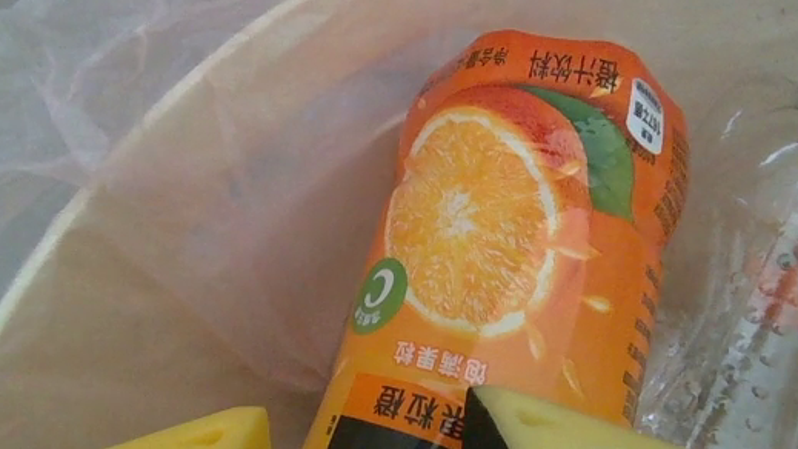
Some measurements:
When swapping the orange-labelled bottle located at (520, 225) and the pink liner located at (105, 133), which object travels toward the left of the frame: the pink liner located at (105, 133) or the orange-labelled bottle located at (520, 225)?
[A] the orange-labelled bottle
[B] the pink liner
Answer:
A
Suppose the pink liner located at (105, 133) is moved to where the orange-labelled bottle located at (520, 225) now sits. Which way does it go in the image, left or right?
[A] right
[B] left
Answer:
A
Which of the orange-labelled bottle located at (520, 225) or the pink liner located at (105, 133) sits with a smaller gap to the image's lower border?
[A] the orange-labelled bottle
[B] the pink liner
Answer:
A
